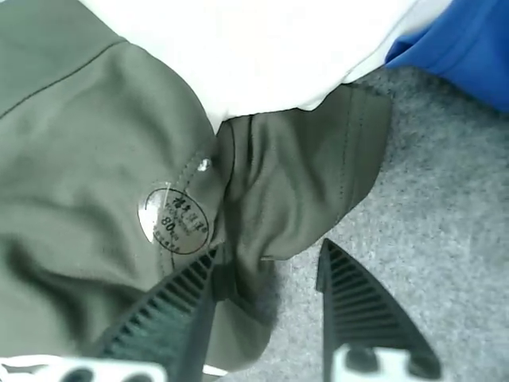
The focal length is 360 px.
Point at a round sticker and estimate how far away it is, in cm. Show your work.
Position in the image: (179, 223)
Edge pixels: (144, 204), (207, 238)
Span in pixels = sqrt((207 - 144)^2 + (238 - 204)^2) = 72 px
Physical span: about 2.9 cm
Depth = focal length * physical span / span in pixels = 360 * 2.9 / 72 = 14.5 cm
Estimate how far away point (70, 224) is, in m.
0.141
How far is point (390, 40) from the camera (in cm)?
15.7
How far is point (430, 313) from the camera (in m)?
0.179
